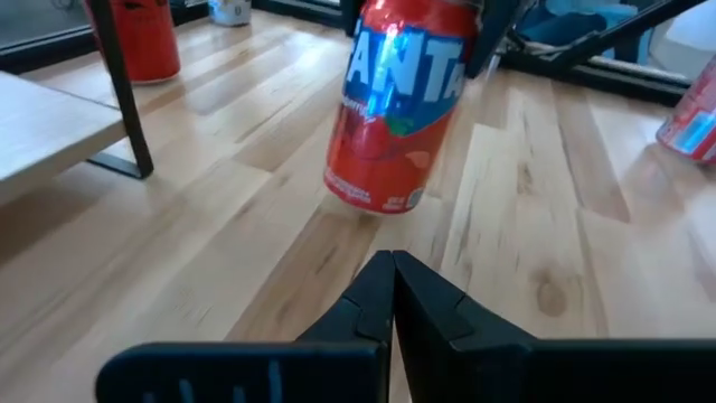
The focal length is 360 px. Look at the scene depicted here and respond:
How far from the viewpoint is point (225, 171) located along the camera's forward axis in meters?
0.263

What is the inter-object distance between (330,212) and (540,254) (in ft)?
0.465

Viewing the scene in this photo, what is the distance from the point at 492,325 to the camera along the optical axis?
62 mm

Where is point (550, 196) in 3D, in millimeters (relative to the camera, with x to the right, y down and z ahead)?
(153, -7, 290)

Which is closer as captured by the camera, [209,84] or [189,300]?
[189,300]

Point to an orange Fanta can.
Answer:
[394,106]

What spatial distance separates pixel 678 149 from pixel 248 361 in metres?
0.468

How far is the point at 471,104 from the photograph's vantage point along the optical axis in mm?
408

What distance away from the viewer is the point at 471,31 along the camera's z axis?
16.5 cm

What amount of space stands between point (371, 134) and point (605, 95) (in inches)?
17.76

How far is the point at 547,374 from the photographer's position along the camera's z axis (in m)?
0.036

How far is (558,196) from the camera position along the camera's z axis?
11.46 inches

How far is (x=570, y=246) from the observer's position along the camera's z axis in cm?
24.7

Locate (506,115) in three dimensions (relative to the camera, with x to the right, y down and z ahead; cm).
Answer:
(16.0, -9.8, 39.5)

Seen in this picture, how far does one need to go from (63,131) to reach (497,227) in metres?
0.273

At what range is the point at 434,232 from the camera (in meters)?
0.242

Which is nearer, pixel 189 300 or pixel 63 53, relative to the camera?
pixel 189 300

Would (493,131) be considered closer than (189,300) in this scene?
No
